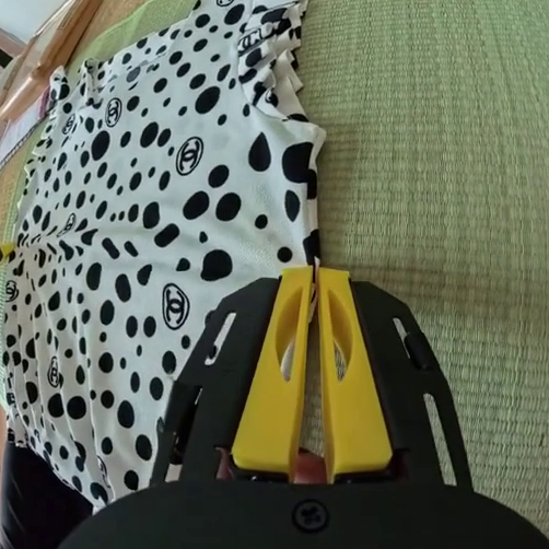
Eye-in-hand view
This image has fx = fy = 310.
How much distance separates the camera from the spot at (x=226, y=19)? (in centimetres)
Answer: about 28.0cm
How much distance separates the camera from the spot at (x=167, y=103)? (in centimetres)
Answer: about 29.9cm
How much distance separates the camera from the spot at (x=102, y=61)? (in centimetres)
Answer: about 42.2cm
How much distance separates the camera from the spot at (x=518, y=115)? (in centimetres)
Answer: about 14.9cm
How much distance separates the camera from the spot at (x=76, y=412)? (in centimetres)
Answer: about 29.0cm
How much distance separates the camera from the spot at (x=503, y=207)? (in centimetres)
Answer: about 15.0cm
